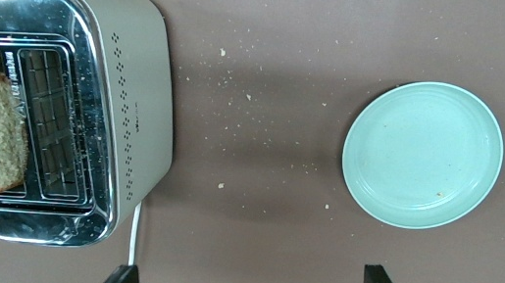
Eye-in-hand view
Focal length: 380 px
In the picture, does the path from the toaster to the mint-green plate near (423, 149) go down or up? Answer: Down
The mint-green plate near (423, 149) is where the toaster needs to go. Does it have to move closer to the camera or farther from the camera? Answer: Farther
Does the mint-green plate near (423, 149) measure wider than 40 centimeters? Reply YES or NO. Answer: NO
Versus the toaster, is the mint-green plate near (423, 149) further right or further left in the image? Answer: Right
